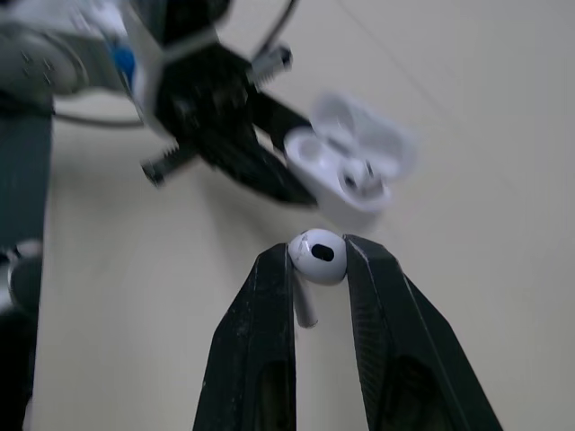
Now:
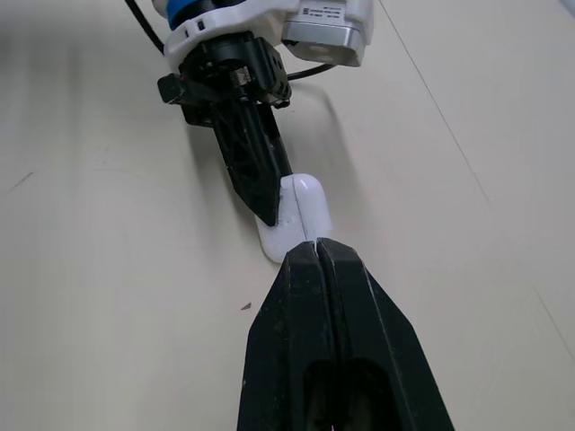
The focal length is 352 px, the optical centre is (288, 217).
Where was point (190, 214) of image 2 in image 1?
[209, 278]
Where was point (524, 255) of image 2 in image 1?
[536, 232]
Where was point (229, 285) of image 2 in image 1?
hidden
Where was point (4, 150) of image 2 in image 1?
[70, 265]
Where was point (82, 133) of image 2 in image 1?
[119, 235]
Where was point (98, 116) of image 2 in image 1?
[128, 218]
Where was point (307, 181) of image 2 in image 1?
moved
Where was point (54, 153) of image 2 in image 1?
[102, 257]
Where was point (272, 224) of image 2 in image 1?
moved
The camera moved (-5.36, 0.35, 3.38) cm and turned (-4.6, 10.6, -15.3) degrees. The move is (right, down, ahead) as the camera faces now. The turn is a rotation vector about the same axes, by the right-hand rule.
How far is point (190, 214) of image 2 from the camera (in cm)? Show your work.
Match in image 1: (209, 278)
Lens distortion: small
Without the rotation = (209, 278) rotated by (4.6, -10.6, 15.3) degrees = (128, 219)
Parallax in x = 128 - 190 = -62 px
Pixels from centre = 128 - 288 = -160 px
Depth = (focal length × move right - pixels from centre × move ahead) / parallax = (352 × (-5.36) - (-160) × 3.38) / (-62) = (-1886.72 - (-540.8)) / (-62) = -1345.92 / (-62) = 21.7 cm
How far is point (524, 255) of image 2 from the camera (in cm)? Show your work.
Match in image 1: (536, 232)
Lens distortion: small
Without the rotation = (536, 232) rotated by (4.6, -10.6, 15.3) degrees = (441, 254)
Parallax in x = 441 - 524 = -83 px
Pixels from centre = 441 - 288 = 153 px
Depth = (focal length × move right - pixels from centre × move ahead) / parallax = (352 × (-5.36) - 153 × 3.38) / (-83) = (-1886.72 - 517.14) / (-83) = -2403.86 / (-83) = 29.0 cm
